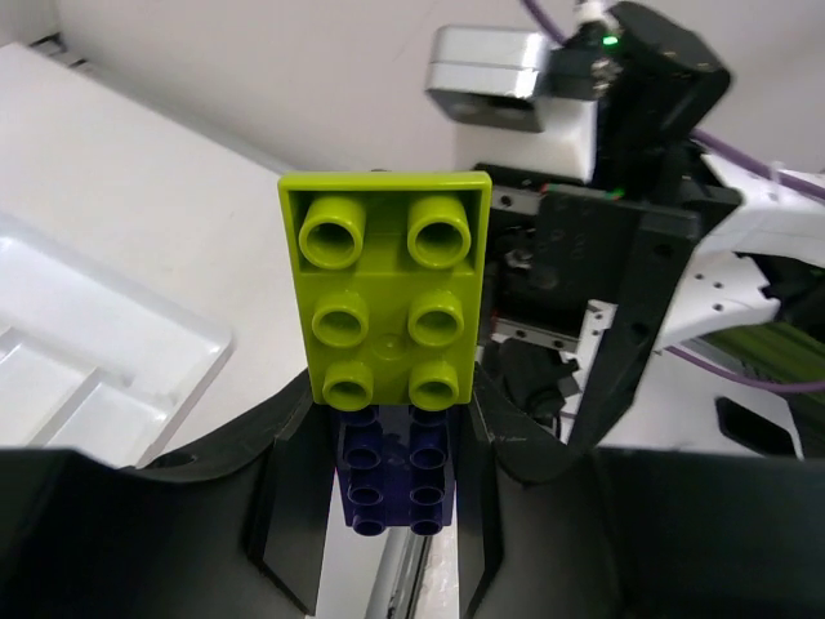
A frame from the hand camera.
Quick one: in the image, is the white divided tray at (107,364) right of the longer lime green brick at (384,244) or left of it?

Left

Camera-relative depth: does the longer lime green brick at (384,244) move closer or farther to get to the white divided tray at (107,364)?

Farther

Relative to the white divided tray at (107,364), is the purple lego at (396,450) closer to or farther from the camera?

Closer

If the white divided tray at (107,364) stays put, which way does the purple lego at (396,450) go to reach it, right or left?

Left

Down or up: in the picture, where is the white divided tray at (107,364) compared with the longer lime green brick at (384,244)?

Down

